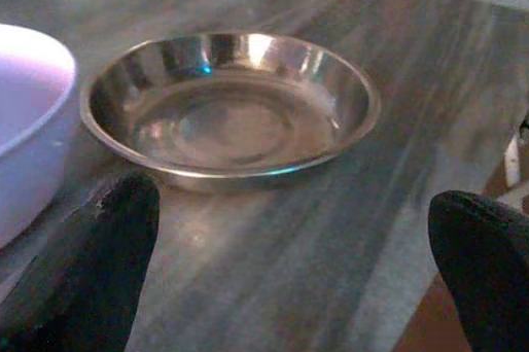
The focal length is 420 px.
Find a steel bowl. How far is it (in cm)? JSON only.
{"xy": [235, 110], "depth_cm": 25.9}
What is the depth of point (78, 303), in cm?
6.1
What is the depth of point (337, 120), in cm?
25.0
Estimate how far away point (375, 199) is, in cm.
21.0
